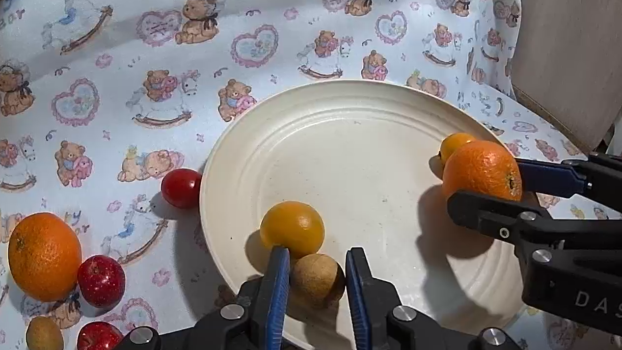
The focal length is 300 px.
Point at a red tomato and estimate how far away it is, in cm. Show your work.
Location: (181, 187)
Edge pixels: (178, 209), (182, 167)
Span in pixels = √((182 − 178)² + (209 − 167)²) = 42 px
True span ≈ 2.3 cm
Depth = focal length × true span ÷ span in pixels = 300 × 2.3 ÷ 42 = 16.4 cm
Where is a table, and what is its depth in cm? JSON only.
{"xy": [266, 12], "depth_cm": 18.4}
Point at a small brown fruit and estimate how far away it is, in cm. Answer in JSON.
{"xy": [318, 281], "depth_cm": 11.4}
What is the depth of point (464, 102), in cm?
31.7
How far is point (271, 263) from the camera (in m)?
0.104
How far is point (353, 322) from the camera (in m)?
0.087
